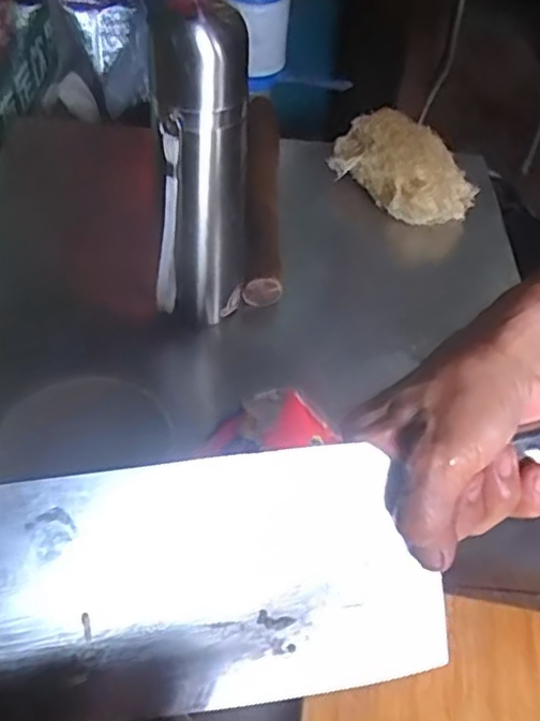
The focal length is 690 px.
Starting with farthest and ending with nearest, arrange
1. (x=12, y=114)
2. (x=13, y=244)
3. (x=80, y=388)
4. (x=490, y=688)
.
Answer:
(x=12, y=114), (x=13, y=244), (x=80, y=388), (x=490, y=688)

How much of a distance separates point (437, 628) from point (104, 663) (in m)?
0.146

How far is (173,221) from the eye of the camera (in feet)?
1.556

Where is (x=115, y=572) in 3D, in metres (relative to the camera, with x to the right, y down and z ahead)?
(-0.066, 0.090, 0.298)

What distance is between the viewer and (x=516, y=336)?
28.9 cm

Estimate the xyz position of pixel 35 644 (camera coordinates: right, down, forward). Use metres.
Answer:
(-0.098, 0.118, 0.292)

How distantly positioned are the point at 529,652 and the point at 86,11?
1.030 metres

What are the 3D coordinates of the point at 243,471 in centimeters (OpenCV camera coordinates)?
(-1.2, 4.8, 30.0)

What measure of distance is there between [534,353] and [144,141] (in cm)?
51.9

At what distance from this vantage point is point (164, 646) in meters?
0.300

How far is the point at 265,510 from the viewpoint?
0.303 meters

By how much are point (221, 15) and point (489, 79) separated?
1664 mm

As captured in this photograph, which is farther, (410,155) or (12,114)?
(12,114)

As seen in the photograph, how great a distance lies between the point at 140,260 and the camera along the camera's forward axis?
639 millimetres

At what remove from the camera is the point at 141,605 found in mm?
299

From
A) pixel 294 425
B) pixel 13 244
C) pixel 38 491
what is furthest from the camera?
pixel 13 244

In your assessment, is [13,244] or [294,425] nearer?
[294,425]

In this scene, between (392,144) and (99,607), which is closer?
(99,607)

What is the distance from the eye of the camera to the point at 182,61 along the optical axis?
40.2 cm

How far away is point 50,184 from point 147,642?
1.595ft

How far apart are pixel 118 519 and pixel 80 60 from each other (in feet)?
3.011

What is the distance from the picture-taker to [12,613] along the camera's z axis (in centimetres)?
29.1

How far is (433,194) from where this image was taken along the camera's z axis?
24.94 inches
